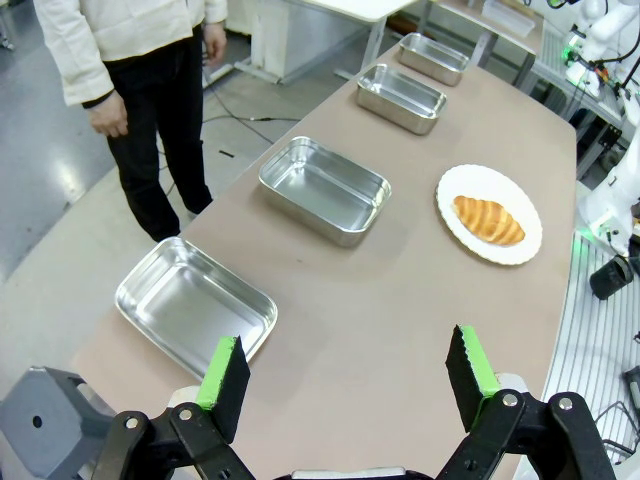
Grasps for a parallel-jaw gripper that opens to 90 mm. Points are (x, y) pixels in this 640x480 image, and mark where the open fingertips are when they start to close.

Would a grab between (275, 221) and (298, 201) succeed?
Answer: Yes

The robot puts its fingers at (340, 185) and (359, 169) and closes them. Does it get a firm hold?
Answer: Yes

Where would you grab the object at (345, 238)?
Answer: [[361, 218], [380, 227]]

